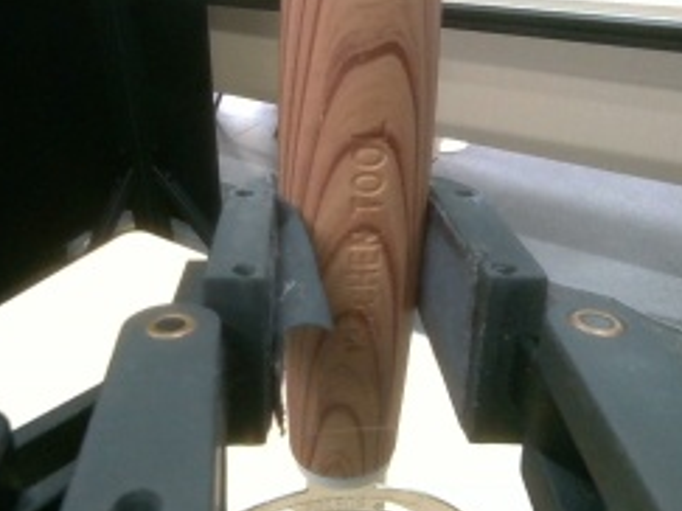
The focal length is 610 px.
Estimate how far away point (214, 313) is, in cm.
7.2
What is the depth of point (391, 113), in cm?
8.7
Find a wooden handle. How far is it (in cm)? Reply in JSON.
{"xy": [357, 43], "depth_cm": 8.4}
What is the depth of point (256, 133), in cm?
228.3
